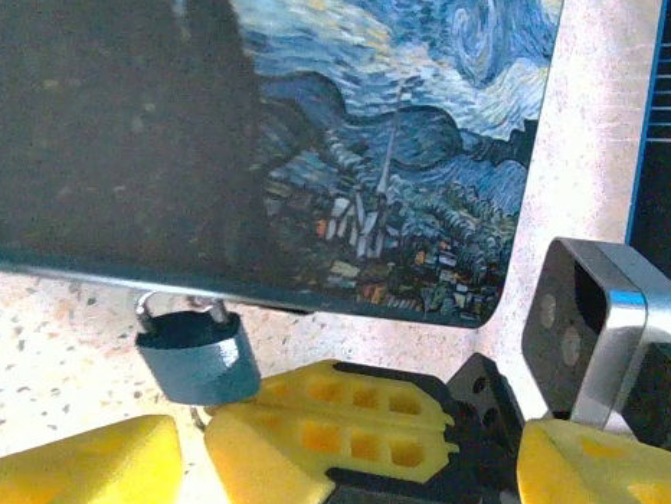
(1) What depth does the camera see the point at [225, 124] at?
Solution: Approximately 7.8 centimetres.
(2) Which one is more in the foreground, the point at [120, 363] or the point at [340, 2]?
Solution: The point at [340, 2], by the look of it.
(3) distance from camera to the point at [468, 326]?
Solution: Its depth is about 14.0 centimetres.
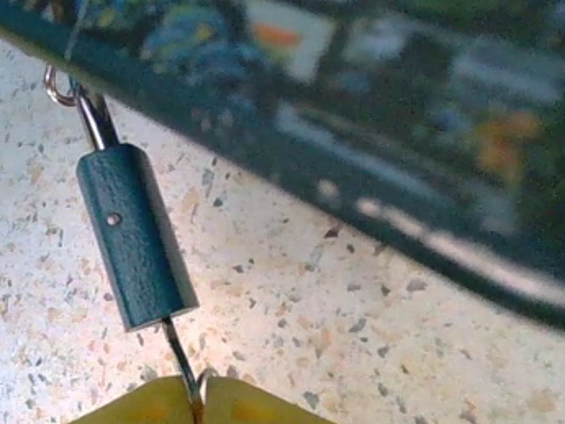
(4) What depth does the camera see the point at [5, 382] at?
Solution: Approximately 15.3 centimetres.
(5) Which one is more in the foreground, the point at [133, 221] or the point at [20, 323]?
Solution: The point at [133, 221], by the look of it.
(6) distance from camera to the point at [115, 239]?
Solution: Its depth is about 8.5 centimetres.
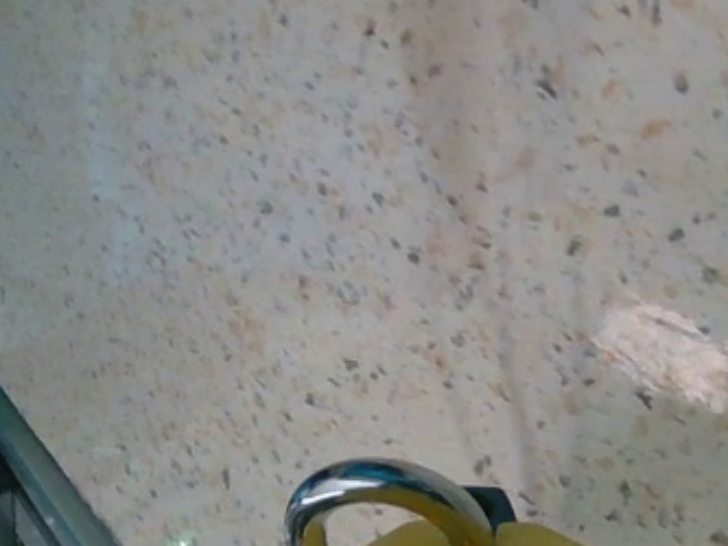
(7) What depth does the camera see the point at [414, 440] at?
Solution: Approximately 15.1 centimetres.
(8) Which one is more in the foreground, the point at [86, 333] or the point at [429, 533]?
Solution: The point at [429, 533], by the look of it.
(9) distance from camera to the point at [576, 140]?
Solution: Its depth is about 11.2 centimetres.
